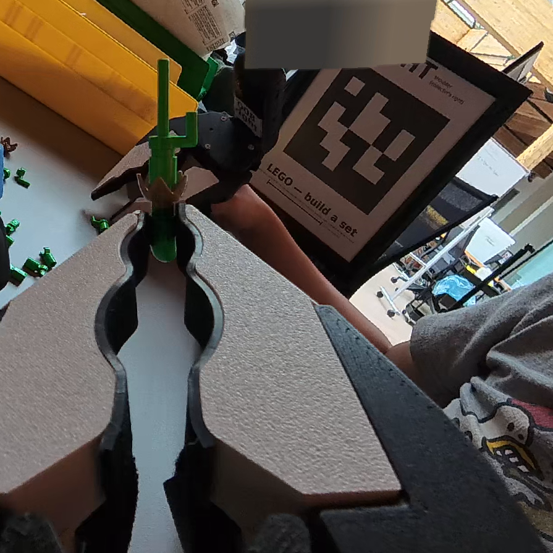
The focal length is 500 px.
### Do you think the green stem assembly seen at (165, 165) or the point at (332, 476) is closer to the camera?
the point at (332, 476)

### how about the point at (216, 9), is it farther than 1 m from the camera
no

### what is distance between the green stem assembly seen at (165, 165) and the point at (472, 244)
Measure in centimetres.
542.2 cm

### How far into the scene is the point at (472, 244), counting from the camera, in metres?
5.245 m

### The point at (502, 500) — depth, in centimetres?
7.3 cm

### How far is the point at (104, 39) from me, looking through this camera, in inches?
18.6 in

